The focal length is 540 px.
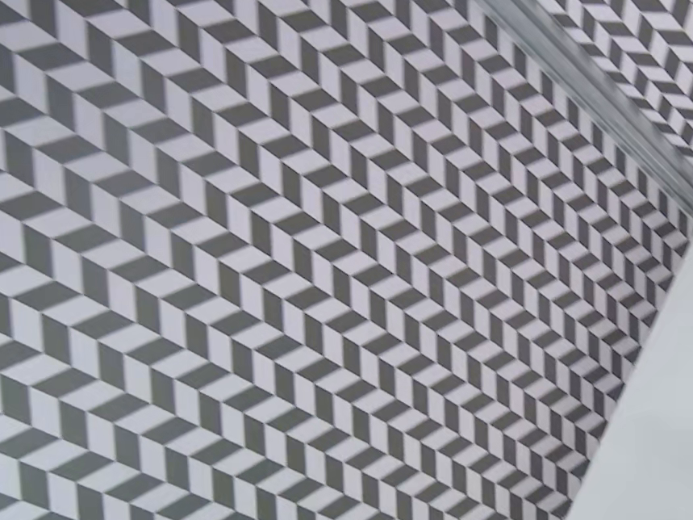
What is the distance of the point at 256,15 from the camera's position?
536 mm

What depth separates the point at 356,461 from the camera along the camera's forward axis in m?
0.55

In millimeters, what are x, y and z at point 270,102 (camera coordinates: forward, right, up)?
(536, -60, 129)

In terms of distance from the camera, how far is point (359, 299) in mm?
550

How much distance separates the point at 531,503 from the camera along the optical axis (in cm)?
58.0

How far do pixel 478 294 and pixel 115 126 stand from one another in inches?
13.91

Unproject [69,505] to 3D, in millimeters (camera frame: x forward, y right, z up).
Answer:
(500, -221, -193)

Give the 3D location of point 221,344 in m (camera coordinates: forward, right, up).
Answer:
(0.524, -0.106, -0.073)

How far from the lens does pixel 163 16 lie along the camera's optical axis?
523 millimetres

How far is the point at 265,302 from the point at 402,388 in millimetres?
156

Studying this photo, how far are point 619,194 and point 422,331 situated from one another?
28.9 cm

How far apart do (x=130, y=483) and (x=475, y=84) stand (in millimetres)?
477

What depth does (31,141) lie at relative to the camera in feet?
1.66

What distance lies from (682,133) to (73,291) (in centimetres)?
60.8

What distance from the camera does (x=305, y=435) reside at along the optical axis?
53.6 cm

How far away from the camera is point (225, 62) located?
0.53 meters

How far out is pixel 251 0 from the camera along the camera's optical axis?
53.5 cm

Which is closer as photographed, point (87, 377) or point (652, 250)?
point (87, 377)
